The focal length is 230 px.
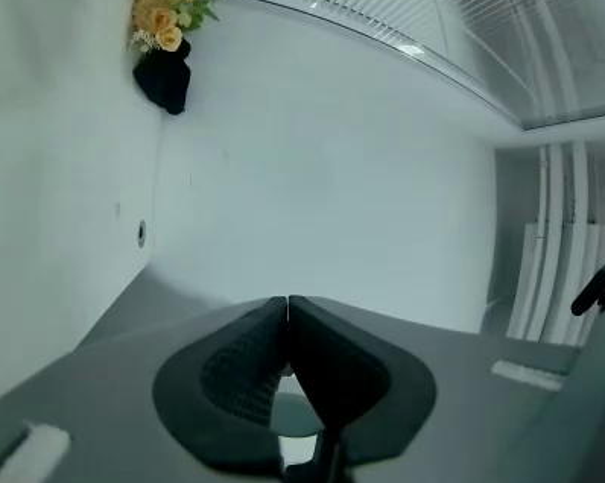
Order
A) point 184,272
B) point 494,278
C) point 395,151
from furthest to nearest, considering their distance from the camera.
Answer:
point 494,278, point 395,151, point 184,272

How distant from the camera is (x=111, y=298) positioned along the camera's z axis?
325 mm

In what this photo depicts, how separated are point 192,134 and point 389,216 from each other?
77.3 centimetres

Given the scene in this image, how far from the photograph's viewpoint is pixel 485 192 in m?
1.203

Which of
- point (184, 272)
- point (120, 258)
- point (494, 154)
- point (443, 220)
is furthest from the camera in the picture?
point (494, 154)

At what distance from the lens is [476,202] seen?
1.164 metres

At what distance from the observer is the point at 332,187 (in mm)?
769

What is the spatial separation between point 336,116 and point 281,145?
24.1 cm

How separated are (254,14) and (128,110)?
0.336 metres

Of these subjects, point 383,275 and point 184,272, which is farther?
point 383,275

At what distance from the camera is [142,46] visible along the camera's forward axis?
214mm

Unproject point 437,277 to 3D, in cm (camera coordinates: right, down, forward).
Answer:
(66.1, 19.9, 108.6)

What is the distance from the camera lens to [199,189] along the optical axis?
60.7cm

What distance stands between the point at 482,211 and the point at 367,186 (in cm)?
93.3

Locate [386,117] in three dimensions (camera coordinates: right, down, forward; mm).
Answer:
(353, -487, 813)

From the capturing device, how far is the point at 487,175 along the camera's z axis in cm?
119.6

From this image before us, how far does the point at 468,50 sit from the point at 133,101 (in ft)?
2.843

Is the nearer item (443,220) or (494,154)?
(443,220)

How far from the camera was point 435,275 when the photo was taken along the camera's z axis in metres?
1.080

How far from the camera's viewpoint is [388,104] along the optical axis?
801 millimetres

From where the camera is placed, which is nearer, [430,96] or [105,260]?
[105,260]

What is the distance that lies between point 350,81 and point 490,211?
1.269 m

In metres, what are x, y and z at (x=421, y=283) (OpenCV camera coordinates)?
(0.553, 0.212, 1.043)
